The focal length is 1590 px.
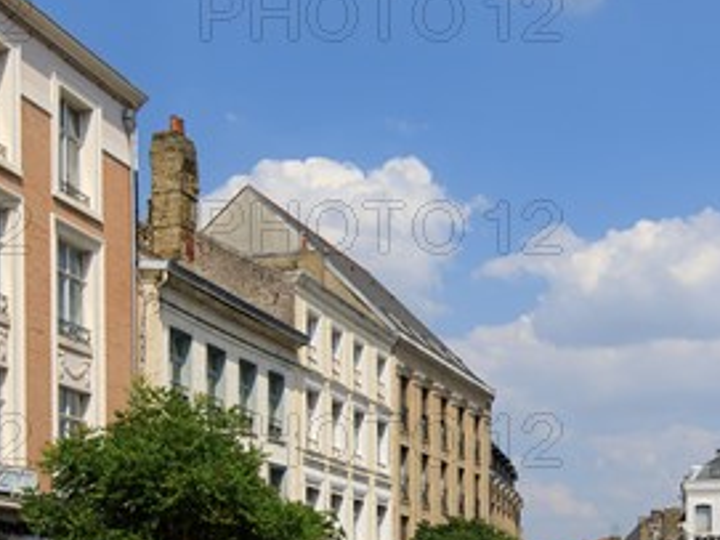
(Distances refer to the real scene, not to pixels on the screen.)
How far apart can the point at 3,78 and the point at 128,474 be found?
9.95 metres

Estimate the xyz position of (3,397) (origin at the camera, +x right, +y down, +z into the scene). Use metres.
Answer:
(-7.11, 2.56, 32.32)

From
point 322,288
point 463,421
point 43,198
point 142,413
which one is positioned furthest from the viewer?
point 463,421

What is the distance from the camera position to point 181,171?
43.0 meters

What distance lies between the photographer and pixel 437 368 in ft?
216

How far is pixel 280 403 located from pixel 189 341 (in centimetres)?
716

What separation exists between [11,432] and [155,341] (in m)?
7.30

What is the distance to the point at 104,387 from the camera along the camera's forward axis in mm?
36703

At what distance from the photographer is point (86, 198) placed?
3678 cm

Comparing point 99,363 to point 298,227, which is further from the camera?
point 298,227

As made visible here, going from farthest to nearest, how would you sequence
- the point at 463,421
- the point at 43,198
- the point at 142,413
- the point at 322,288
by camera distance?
the point at 463,421 > the point at 322,288 > the point at 43,198 > the point at 142,413

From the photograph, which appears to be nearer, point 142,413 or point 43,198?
point 142,413

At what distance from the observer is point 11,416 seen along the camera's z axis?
106 ft

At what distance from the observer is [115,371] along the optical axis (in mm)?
37264

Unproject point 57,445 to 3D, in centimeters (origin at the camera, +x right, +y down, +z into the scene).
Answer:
(-546, 317, 2911)

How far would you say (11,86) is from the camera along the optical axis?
33309mm

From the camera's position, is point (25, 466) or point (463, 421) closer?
point (25, 466)

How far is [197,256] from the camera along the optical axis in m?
46.8

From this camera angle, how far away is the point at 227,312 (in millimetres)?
43483

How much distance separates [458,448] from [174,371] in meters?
30.5

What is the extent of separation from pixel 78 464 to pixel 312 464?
22.3 m

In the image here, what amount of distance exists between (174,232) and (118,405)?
6.58 metres

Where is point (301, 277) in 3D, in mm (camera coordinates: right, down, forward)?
(-1806, 252, 49715)
